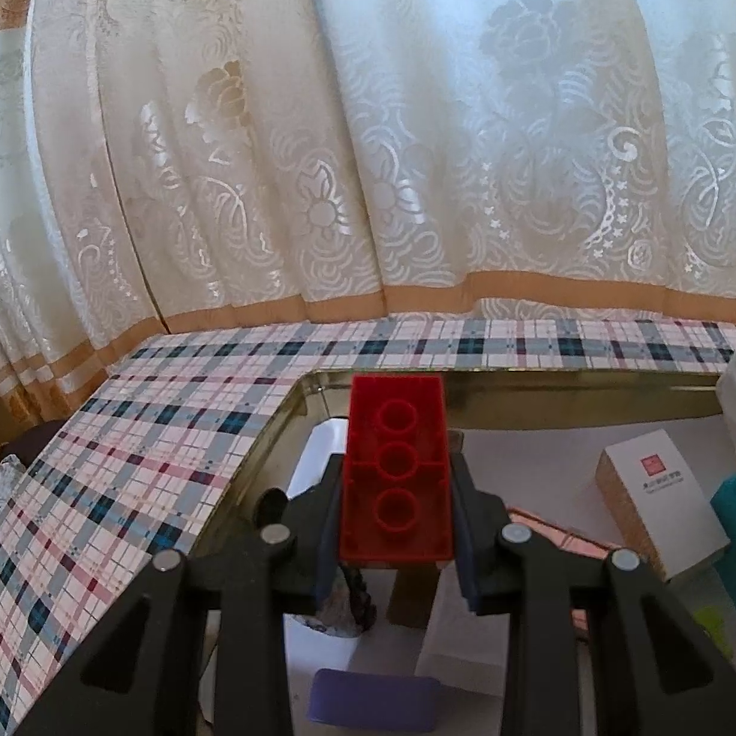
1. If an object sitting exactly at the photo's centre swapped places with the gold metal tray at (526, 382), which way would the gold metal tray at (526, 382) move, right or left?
Left.
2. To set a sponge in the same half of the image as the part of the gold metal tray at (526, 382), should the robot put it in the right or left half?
Right.
